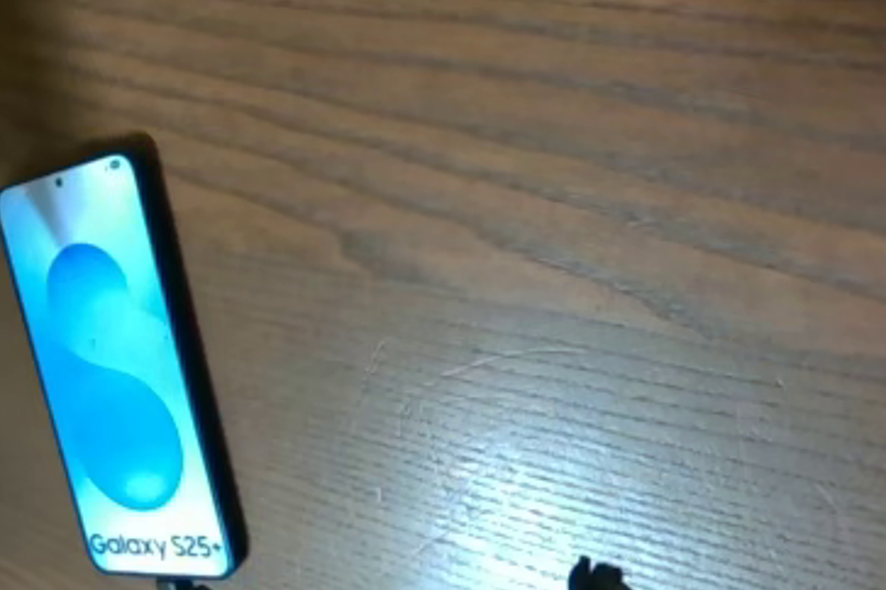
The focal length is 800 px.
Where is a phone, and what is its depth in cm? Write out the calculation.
Pixel: (84, 215)
Endpoints: (72, 163), (170, 574)
Size in pixels = sqrt((170 - 72)^2 + (574 - 163)^2) = 423 px
True size ≈ 15.5 cm
Distance from the camera = focal length * true size / size in pixels = 800 * 15.5 / 423 = 29.3 cm
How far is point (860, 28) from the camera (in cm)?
17.8
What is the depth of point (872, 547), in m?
0.20
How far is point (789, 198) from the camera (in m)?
0.19
